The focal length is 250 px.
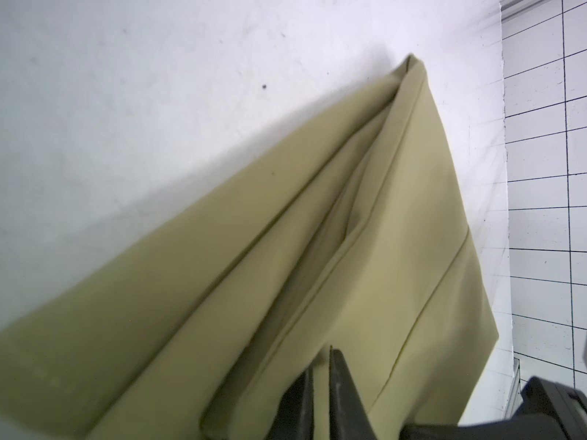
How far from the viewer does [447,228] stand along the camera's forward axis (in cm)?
17.0

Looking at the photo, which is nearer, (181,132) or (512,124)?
(181,132)

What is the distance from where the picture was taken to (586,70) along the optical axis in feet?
1.34

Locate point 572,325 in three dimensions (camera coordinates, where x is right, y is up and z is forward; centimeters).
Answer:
(54.6, -19.2, 43.1)

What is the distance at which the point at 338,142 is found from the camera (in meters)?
0.11

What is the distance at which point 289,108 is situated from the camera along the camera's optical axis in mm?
99

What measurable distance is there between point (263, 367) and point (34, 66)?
9.2cm

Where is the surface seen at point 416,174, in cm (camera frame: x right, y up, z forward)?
(7.3, 2.5, 14.1)

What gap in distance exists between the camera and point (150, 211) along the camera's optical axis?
0.229 ft

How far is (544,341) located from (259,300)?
68.7 centimetres

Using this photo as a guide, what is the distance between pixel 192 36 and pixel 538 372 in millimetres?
765

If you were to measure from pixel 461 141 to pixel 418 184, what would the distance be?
0.501 feet

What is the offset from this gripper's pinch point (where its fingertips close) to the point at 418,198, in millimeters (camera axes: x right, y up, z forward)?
(69, 64, 52)

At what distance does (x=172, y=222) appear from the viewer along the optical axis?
0.07 metres

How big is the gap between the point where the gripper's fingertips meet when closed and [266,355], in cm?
2.1

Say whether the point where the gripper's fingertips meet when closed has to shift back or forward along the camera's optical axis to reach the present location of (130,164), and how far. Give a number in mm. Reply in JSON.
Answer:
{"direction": "back", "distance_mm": 25}

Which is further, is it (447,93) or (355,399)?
(447,93)

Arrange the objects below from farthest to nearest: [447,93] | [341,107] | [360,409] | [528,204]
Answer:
[528,204], [447,93], [341,107], [360,409]

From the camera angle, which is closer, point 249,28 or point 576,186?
point 249,28

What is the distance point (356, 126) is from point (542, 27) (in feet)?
2.16

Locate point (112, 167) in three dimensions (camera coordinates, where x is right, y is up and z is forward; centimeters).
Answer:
(-4.4, 1.2, 6.6)

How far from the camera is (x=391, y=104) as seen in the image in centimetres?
13.1

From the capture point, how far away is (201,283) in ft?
0.25

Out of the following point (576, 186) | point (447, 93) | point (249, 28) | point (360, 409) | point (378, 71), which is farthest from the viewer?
point (576, 186)

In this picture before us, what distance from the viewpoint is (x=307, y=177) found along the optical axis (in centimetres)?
10.1

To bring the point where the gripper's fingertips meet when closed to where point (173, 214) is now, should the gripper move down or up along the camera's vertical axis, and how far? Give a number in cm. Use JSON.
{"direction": "up", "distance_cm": 5.3}

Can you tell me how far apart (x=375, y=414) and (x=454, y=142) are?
22.7cm
